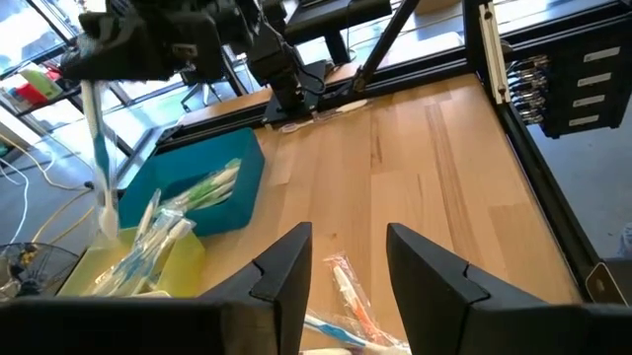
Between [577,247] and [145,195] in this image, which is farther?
[145,195]

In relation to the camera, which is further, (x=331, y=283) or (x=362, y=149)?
(x=362, y=149)

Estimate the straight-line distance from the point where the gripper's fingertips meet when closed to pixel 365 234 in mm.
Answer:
311

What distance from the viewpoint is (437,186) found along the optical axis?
42.3cm

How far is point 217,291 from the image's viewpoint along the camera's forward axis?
0.061 m

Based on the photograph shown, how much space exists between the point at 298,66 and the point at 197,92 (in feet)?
9.523

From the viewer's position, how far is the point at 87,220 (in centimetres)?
236.6

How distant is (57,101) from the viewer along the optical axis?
212.3cm

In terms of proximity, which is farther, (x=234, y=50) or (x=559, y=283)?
(x=234, y=50)

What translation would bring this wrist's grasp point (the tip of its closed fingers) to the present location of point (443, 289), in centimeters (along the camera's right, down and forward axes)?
(1.6, 0.4, -4.3)

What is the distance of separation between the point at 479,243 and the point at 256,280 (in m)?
0.346

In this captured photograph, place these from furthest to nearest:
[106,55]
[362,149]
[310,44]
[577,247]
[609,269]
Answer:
[310,44]
[362,149]
[577,247]
[106,55]
[609,269]

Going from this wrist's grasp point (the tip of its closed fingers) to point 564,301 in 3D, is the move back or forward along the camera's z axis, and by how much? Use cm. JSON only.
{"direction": "forward", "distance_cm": 17.6}

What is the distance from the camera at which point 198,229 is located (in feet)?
1.651

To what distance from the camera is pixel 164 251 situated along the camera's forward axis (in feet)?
1.415

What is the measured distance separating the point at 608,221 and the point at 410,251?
1398mm

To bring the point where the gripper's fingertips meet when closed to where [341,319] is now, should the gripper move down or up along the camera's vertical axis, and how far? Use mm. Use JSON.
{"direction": "down", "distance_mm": 131}

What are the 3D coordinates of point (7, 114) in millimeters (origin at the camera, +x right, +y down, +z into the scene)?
(-3353, -709, 3410)

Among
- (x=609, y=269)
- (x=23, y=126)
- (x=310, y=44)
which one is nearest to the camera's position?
(x=609, y=269)

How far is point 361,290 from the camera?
0.360m

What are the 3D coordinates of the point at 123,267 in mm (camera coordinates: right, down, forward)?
(-278, 124, 451)

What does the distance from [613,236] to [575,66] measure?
0.849 m

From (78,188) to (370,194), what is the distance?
322.3 cm

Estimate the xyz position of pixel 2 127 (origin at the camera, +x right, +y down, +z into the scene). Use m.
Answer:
(-3.426, -0.575, 3.431)

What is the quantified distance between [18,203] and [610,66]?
4229 mm

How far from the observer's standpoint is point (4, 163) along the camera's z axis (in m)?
3.565

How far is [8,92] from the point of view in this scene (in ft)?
6.930
